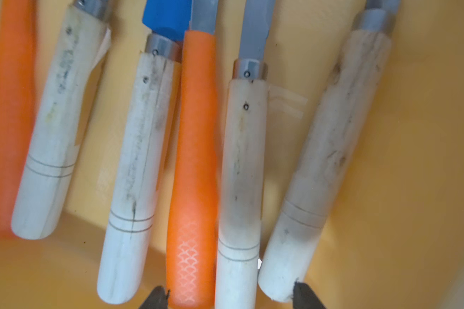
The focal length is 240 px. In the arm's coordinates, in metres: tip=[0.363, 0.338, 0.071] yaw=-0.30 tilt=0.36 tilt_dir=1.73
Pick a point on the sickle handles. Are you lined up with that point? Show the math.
Sickle handles: pixel (241, 179)
Spot straight below the gripper: (222, 253)
Error right in the image ≈ 0.008 m
Error up in the image ≈ 0.038 m
Image right, in the arm's axes = (cos(yaw), sin(yaw)) = (cos(-0.30), sin(-0.30)) = (0.955, -0.296)
Image up, in the arm's axes = (-sin(yaw), cos(yaw)) = (0.296, 0.955)
Move = error right × image right + error up × image up = 0.008 × (0.955, -0.296) + 0.038 × (0.296, 0.955) = (0.019, 0.034) m
New position = tip + move = (0.363, 0.338) + (0.019, 0.034) = (0.382, 0.372) m
Distance to move = √(0.019² + 0.034²) = 0.039 m
Lined up (within 0.02 m)? 0.039 ≥ 0.02, so no
